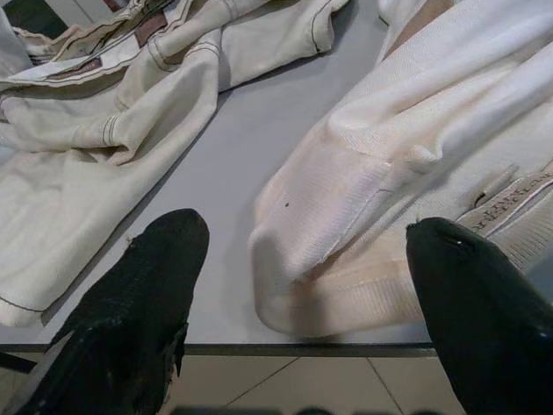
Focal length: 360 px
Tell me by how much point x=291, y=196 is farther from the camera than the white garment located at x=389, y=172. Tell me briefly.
3.7 centimeters more distance.
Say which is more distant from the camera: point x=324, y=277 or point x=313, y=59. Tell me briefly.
Point x=313, y=59 lies farther out.
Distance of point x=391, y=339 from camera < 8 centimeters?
No
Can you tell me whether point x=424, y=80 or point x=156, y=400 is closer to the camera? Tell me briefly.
Going with point x=156, y=400.
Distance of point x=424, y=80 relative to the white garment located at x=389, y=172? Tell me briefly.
Just about 4.7 centimeters.
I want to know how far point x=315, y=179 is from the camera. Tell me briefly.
Close to 13.6 centimeters.
